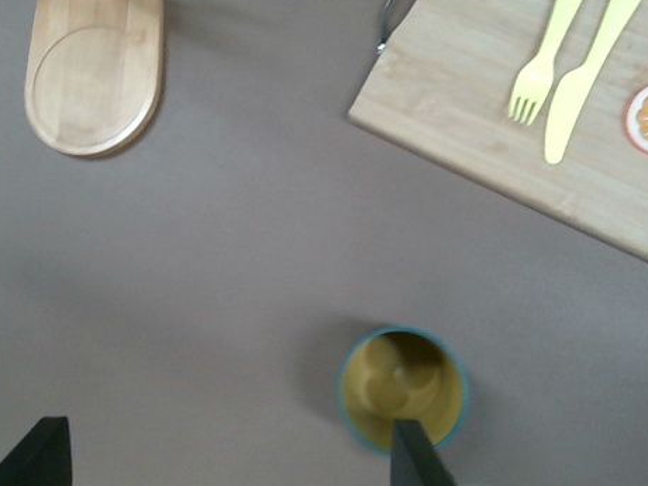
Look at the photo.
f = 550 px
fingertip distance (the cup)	29.7 centimetres.
